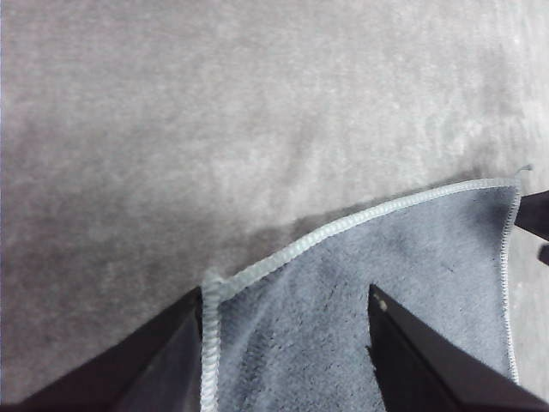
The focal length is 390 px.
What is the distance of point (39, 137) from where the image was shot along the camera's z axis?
0.347 feet

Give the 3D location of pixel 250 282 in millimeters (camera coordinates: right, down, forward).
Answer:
(-13, 28, 141)

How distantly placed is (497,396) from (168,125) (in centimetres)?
11.5

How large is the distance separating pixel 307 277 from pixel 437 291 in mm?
108

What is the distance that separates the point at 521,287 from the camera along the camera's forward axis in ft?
1.050

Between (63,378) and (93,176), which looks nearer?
(63,378)

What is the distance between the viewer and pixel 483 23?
302 millimetres

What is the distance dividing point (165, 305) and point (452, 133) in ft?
0.704

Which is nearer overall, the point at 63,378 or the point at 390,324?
the point at 63,378

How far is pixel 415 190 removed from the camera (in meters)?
0.225

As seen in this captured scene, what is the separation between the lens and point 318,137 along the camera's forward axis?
0.577ft

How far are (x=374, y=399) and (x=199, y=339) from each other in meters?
0.117

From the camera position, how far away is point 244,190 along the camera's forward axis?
0.483ft

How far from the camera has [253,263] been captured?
0.486 feet

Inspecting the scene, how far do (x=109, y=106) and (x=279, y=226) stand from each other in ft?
0.245

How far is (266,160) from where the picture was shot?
156 millimetres

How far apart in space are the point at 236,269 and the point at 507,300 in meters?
0.245

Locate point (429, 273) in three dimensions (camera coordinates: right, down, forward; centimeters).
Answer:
(8.4, 4.0, 22.8)

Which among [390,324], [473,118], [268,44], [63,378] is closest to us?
[63,378]

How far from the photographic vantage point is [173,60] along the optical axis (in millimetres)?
133

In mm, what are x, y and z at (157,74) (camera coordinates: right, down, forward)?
(-42, -43, 129)

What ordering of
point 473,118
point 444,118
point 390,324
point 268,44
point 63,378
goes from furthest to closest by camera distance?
1. point 473,118
2. point 444,118
3. point 268,44
4. point 390,324
5. point 63,378

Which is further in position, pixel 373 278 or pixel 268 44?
pixel 373 278
